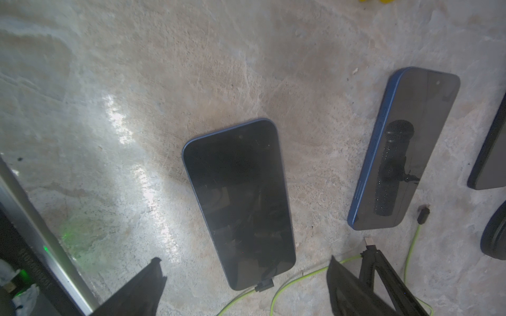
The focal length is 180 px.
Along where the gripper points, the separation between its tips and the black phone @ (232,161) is 2.2 in.
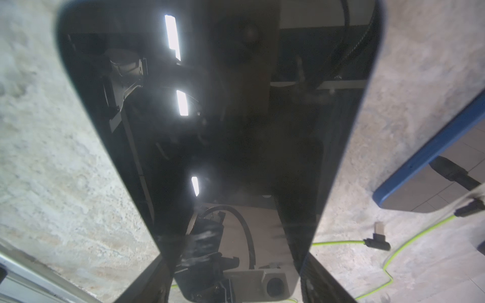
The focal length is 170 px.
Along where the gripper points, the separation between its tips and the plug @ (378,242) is 1.4 in.
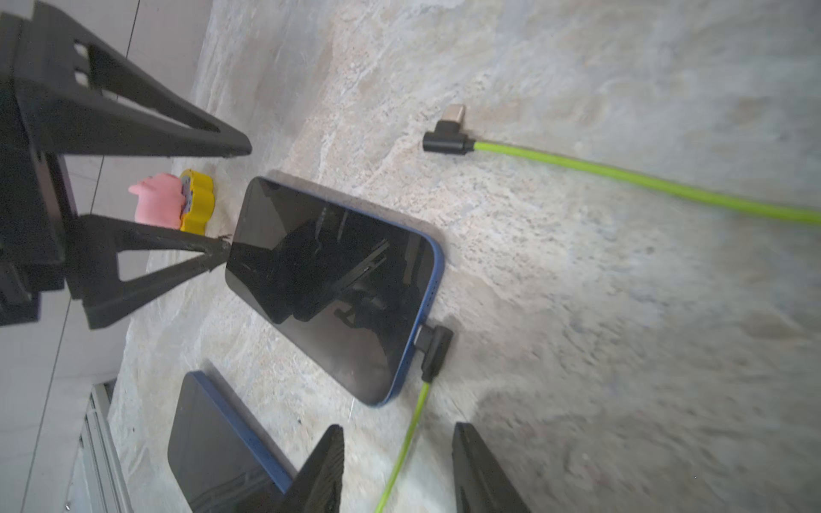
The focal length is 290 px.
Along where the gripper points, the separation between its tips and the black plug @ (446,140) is 2.3 in.
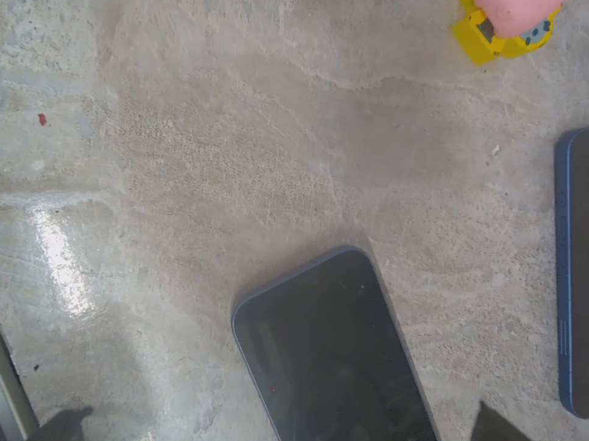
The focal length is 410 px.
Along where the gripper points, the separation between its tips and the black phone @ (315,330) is 2.9 in.
